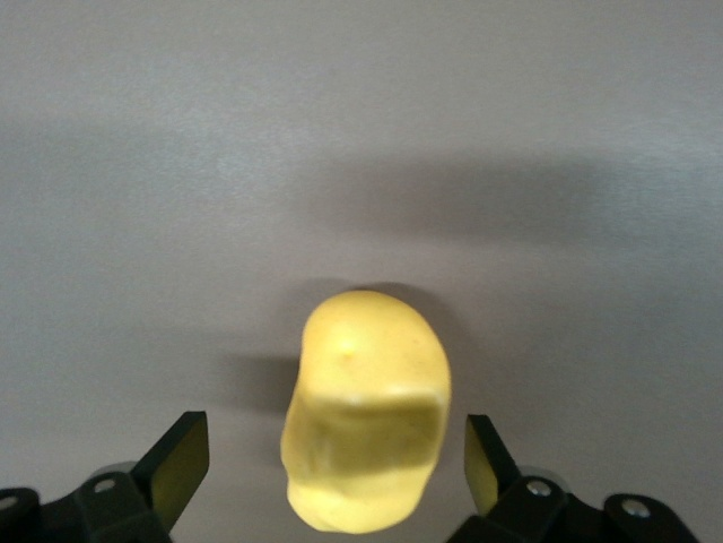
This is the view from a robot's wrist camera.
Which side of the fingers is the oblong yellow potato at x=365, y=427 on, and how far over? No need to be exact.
11 mm right
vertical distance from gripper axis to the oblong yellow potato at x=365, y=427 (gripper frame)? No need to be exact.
18 mm up
